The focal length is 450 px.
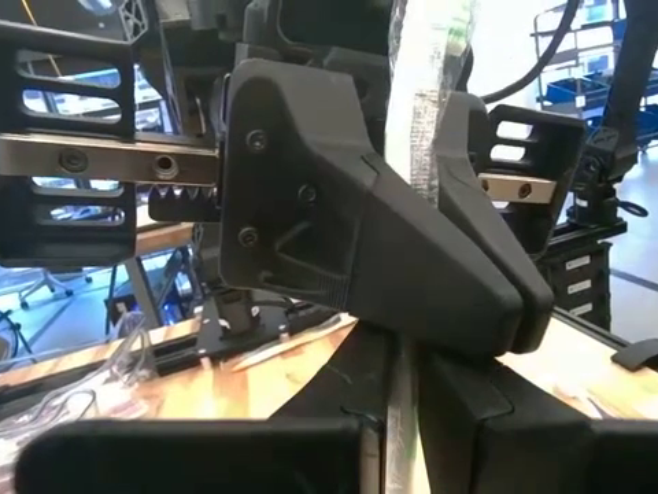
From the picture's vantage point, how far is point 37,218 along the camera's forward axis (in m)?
0.124

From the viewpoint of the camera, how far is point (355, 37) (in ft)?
0.461

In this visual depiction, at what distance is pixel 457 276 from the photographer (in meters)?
0.071

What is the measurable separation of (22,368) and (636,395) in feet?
2.738

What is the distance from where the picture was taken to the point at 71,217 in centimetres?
13.1

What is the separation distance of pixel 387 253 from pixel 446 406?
0.028m

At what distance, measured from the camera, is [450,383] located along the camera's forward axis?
68mm

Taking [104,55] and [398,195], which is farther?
[104,55]

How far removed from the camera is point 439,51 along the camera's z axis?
0.325 ft

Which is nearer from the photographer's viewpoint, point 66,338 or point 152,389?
point 152,389

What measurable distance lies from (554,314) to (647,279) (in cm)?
224.1

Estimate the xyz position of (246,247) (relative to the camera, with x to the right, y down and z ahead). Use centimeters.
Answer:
(-2.0, 0.0, 11.3)

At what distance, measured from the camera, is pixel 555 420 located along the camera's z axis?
2.17 inches

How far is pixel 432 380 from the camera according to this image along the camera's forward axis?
78mm

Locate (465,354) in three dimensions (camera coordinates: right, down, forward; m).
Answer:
(0.024, 0.019, 0.076)

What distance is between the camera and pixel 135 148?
0.117 meters

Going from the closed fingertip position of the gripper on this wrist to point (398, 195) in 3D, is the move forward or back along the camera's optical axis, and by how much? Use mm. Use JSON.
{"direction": "back", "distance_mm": 25}

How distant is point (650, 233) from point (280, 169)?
3434 mm

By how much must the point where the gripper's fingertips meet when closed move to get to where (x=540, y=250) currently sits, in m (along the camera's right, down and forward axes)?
(0.066, -0.019, 0.062)

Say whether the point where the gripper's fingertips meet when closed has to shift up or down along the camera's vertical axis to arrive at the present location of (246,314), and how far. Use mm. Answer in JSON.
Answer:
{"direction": "down", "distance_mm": 72}

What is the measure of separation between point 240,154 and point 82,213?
0.058 m

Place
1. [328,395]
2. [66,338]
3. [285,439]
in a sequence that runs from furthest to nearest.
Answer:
[66,338]
[328,395]
[285,439]

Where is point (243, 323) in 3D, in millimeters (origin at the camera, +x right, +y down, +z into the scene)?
(-115, 104, 614)

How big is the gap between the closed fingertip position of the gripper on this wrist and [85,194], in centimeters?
9.2

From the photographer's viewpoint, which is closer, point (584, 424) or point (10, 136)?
point (584, 424)

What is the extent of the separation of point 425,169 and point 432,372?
4.4 cm

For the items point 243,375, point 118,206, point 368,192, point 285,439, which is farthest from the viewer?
point 243,375
